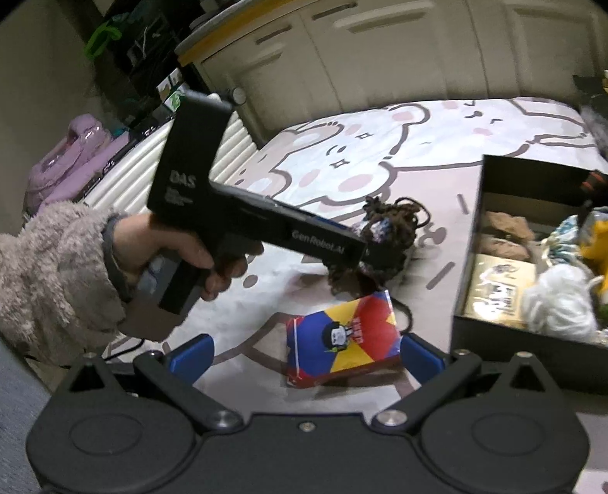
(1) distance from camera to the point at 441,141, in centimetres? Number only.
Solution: 39.0
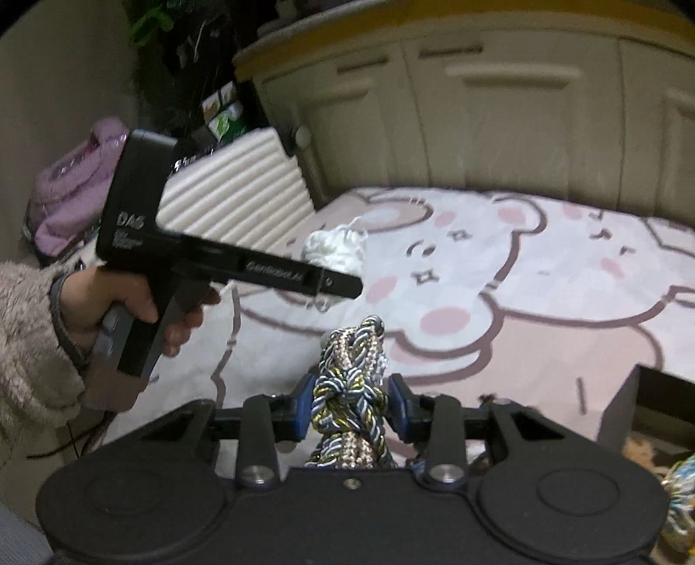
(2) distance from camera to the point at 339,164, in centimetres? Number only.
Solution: 66.1
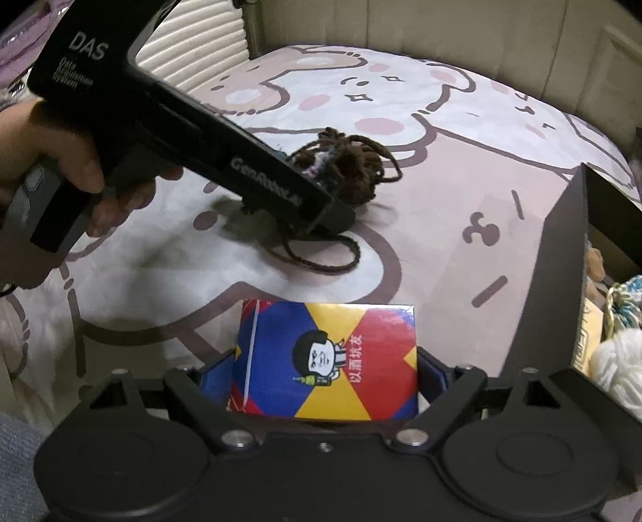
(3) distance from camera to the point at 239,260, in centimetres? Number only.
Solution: 19.6
